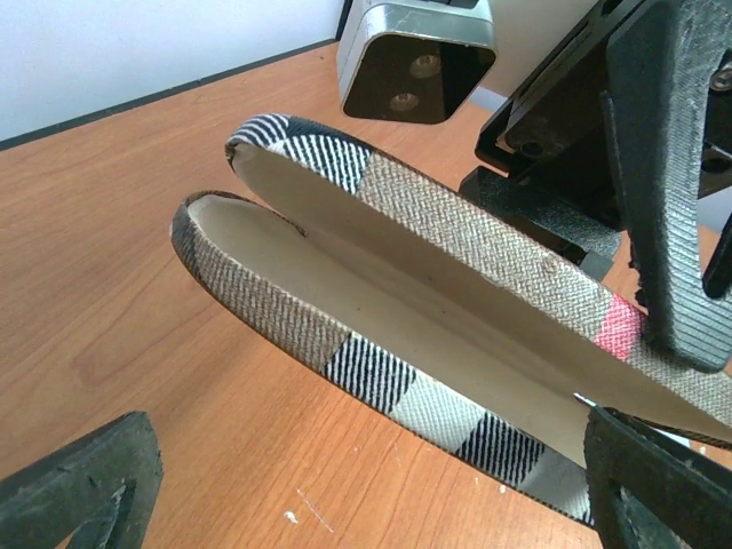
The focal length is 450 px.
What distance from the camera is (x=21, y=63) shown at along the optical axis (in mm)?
367

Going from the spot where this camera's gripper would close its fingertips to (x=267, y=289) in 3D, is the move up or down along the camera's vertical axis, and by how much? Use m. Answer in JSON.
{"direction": "up", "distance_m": 0.032}

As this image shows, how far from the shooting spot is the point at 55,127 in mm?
404

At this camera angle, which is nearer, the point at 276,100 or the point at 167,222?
the point at 167,222

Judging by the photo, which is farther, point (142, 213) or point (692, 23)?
point (142, 213)

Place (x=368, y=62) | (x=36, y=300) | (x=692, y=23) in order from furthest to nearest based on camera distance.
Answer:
(x=36, y=300)
(x=368, y=62)
(x=692, y=23)

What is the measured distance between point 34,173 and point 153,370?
0.20 metres

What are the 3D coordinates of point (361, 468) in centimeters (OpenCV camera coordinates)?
(0.0, 11.4, 26.5)

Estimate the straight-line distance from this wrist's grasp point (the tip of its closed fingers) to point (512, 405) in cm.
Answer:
3.3

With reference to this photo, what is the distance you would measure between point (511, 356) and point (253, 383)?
8.40 inches

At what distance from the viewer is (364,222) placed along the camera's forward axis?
8.4 cm

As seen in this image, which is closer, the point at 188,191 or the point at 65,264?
the point at 65,264

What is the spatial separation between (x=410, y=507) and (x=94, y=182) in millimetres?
335

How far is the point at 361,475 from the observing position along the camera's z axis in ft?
0.86

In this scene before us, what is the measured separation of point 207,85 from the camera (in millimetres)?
517

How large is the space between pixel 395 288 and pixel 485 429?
37mm

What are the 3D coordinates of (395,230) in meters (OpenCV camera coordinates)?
(0.006, -0.009, 0.084)

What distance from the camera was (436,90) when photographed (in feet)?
0.47

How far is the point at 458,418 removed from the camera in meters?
0.10

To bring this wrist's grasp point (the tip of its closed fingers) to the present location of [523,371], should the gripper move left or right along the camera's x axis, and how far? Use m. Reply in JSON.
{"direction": "right", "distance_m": 0.035}

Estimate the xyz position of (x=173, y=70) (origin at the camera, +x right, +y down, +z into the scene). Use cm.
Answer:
(-22.0, -23.9, 51.6)

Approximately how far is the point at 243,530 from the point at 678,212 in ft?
0.76

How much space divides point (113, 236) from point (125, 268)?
3.4 centimetres

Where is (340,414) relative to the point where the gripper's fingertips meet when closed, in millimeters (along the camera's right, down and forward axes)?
(-15, 53, 190)

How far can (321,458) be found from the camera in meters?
0.26

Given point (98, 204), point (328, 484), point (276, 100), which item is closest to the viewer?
point (328, 484)

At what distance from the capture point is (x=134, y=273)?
1.014 ft
